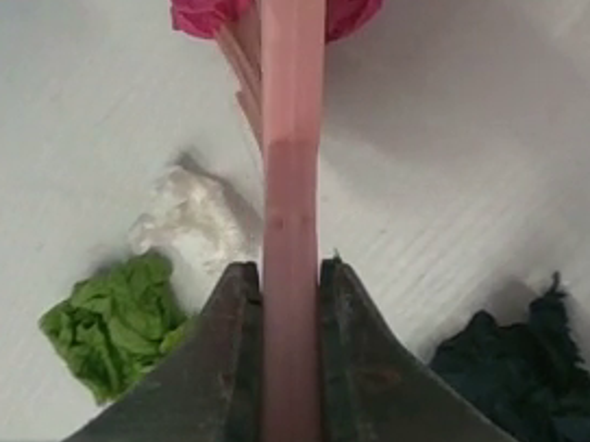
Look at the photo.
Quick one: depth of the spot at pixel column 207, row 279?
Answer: 30.6 cm.
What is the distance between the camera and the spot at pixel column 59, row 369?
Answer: 34.7 cm.
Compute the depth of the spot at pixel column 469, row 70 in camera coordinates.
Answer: 25.0 cm.
